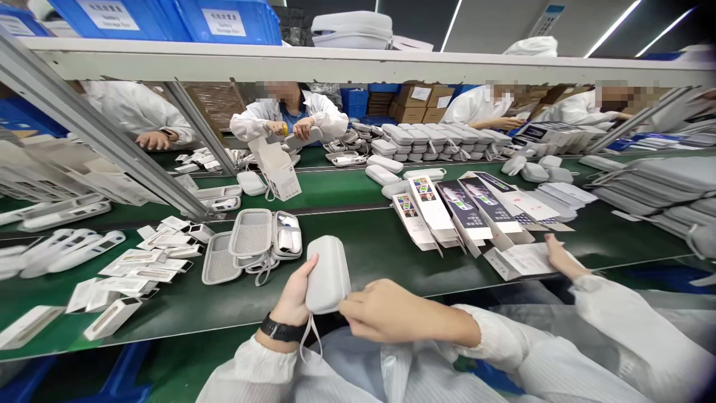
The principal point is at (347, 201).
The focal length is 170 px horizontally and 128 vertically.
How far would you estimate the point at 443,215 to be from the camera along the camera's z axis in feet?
1.364

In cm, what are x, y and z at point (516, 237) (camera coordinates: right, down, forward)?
(49.0, 13.9, 50.6)

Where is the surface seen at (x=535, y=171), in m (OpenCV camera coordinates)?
(0.890, -0.188, 0.823)

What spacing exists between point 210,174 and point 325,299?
34.43 inches

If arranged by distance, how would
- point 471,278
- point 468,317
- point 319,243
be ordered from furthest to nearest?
point 471,278 → point 319,243 → point 468,317

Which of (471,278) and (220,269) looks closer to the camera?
(220,269)

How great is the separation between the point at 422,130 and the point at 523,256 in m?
0.836

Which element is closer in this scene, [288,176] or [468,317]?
[468,317]

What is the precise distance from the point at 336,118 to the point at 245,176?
545mm

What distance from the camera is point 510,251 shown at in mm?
465

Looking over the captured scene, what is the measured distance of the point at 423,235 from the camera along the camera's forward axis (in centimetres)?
45.6

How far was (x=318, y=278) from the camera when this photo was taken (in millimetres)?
312

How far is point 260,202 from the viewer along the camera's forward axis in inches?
26.69

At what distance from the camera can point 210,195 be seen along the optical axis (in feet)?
2.154

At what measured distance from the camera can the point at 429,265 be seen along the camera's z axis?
1.625 ft

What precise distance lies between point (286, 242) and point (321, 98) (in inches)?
36.99

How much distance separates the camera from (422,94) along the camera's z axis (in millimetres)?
2587

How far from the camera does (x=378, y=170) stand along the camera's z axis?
760 millimetres

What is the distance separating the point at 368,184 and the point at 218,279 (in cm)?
64.4

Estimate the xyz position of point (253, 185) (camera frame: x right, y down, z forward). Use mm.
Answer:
(-367, -83, 678)

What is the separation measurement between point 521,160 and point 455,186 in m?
0.696

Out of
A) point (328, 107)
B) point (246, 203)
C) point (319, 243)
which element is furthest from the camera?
point (328, 107)
